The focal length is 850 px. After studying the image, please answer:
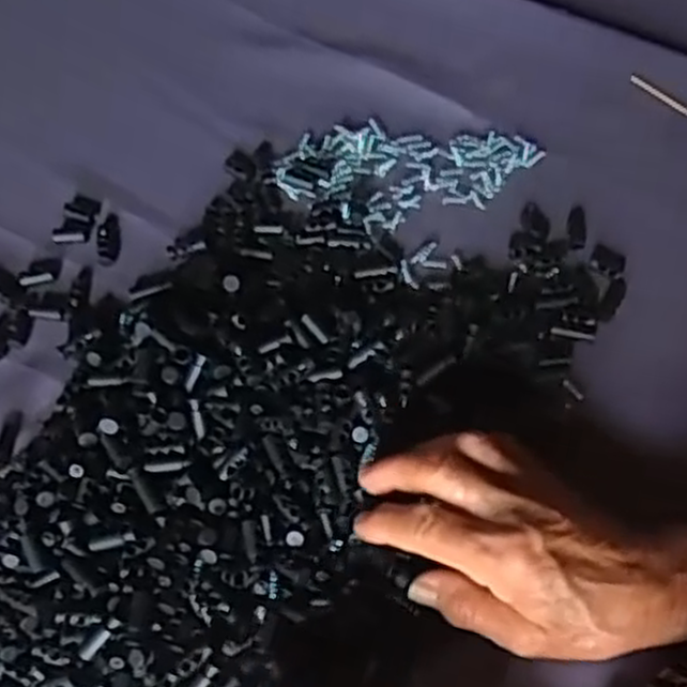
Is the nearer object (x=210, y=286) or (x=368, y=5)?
(x=210, y=286)

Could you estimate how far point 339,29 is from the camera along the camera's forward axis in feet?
1.913

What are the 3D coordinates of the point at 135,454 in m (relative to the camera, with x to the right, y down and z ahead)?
(-0.100, 0.054, 0.411)

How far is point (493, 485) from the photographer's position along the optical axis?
1.186 feet

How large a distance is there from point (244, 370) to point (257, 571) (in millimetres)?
101

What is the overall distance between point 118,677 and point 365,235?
27.1 cm

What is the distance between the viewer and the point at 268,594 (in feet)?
1.275

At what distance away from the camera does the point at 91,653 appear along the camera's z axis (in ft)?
1.205

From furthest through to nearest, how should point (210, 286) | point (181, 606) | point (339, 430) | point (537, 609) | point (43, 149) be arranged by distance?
point (43, 149) > point (210, 286) > point (339, 430) > point (181, 606) > point (537, 609)

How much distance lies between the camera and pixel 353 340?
0.452 m

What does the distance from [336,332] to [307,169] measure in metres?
0.115

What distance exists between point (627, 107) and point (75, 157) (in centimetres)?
33.9

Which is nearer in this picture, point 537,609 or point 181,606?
point 537,609

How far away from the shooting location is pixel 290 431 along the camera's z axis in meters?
0.423

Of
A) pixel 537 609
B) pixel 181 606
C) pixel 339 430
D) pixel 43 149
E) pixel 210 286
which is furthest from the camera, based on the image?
pixel 43 149

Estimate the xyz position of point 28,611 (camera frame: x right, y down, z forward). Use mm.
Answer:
(-143, 122, 379)

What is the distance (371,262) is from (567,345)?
118 mm

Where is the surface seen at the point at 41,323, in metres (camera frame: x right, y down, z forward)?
(-0.164, -0.009, 0.478)

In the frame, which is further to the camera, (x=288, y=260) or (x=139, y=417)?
(x=288, y=260)

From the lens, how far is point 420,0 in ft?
1.921

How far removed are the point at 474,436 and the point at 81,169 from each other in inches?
11.89

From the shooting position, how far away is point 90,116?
55.5cm

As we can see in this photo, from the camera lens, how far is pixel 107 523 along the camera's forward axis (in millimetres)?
397
